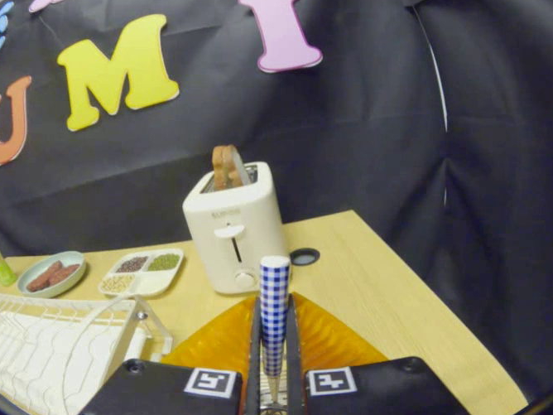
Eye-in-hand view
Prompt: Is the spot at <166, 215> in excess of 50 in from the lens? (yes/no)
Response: No

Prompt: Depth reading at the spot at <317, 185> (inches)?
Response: Approximately 26.7 in.

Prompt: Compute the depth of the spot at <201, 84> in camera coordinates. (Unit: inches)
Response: I'd say 21.7 in.

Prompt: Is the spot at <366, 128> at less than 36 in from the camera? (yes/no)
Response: Yes

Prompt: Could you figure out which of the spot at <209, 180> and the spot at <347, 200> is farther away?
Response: The spot at <347, 200> is farther.

